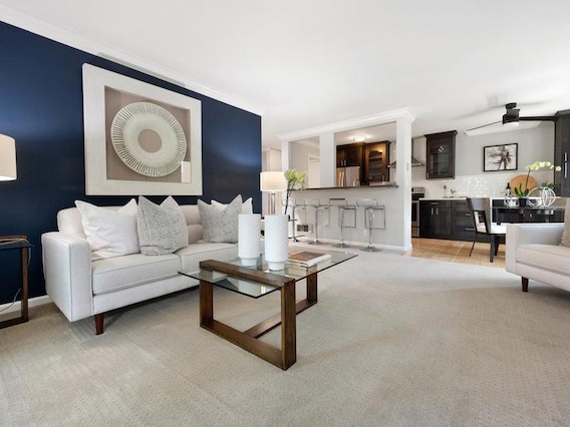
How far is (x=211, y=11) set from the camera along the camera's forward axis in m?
2.24

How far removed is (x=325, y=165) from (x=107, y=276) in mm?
4784

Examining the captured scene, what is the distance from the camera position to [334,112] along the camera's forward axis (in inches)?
192

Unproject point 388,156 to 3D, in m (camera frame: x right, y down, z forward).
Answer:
(2.76, -1.51, 7.22)

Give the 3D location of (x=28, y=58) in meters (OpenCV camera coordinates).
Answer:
(-2.19, -1.33, 2.29)

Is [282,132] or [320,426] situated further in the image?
[282,132]

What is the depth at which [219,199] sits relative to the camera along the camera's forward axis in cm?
399

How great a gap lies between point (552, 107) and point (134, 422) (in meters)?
6.79

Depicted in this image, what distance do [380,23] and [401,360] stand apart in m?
2.68

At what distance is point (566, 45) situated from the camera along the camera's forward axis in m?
2.77

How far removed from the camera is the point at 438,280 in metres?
2.96

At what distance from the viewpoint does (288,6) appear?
2.19 meters

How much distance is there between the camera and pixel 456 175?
6311mm

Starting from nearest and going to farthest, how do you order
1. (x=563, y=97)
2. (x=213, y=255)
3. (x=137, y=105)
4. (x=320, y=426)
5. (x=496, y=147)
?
(x=320, y=426) → (x=213, y=255) → (x=137, y=105) → (x=563, y=97) → (x=496, y=147)

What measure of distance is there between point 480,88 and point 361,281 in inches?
128

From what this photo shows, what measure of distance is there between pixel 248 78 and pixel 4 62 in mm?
2291

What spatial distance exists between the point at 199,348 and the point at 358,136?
6212mm

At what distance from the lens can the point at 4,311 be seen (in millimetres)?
2162

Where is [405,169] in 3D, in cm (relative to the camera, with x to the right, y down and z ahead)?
(216, -78, 487)

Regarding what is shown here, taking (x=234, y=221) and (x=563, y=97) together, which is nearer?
(x=234, y=221)

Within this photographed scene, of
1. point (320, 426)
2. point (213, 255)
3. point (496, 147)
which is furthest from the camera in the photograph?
point (496, 147)

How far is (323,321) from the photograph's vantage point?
1953 millimetres

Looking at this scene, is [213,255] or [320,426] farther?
[213,255]
